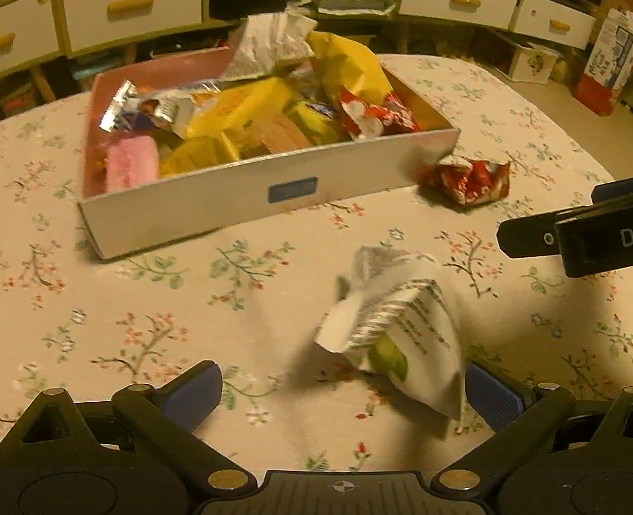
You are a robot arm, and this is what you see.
the depth at the point at (523, 79), in centimeters? Leave out the unit.
Answer: 130.7
dist the point at (56, 331) to the point at (579, 398), in centimeters? Leave out the unit.
Answer: 30.2
Can you tell how far the point at (560, 33) is from the camera, in centimeters? Leave out the unit.
Answer: 114.9
